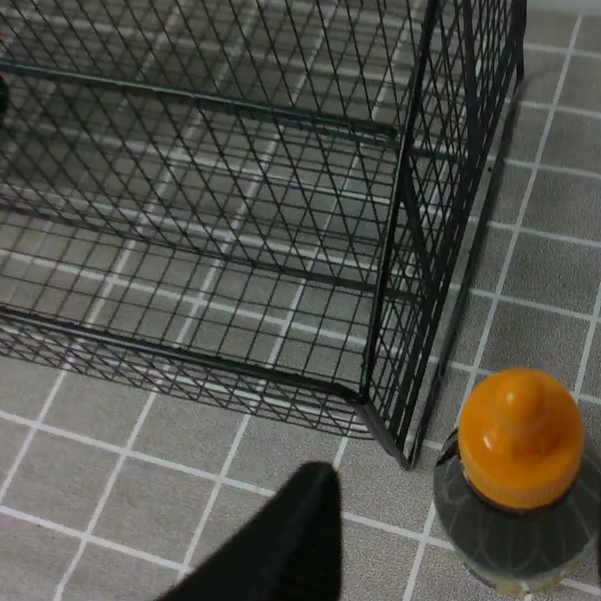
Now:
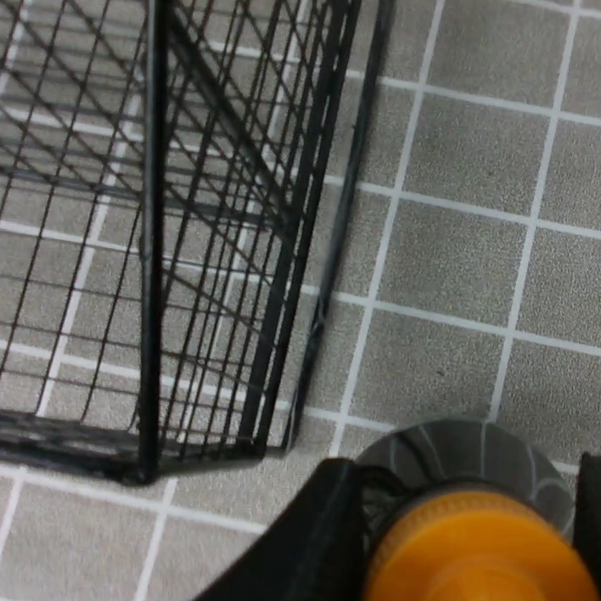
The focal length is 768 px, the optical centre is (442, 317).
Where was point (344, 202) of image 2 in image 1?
[459, 301]
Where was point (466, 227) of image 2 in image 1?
[546, 320]
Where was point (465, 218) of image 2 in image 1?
[545, 315]
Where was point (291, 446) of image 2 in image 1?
[413, 465]
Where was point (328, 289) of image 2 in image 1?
[445, 359]
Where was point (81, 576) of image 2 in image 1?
hidden
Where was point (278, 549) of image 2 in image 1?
on the gripper
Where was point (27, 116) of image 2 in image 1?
[252, 241]
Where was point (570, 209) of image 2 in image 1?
out of view
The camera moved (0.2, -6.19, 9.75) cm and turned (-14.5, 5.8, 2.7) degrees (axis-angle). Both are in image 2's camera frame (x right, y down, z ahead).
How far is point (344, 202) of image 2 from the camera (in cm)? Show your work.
Same point in image 1: (459, 301)
Lens distortion: small
Without the rotation = (459, 301) rotated by (14.5, -5.8, -2.7) degrees = (374, 102)
Shift in y = 102 − 202 = -100 px
Pixels from centre = 102 − 317 = -215 px
Depth = (focal length × move down − pixels from centre × move ahead) ÷ shift = (768 × (-6.19) − (-215) × 9.75) ÷ (-100) = (-4753.92 − (-2096.25)) ÷ (-100) = -2657.67 ÷ (-100) = 26.6 cm
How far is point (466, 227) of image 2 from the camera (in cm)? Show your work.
Same point in image 1: (546, 320)
Lens distortion: small
Without the rotation = (546, 320) rotated by (14.5, -5.8, -2.7) degrees = (465, 119)
Shift in y = 119 − 227 = -108 px
Pixels from centre = 119 − 317 = -198 px
Depth = (focal length × move down − pixels from centre × move ahead) ÷ shift = (768 × (-6.19) − (-198) × 9.75) ÷ (-108) = (-4753.92 − (-1930.5)) ÷ (-108) = -2823.42 ÷ (-108) = 26.1 cm
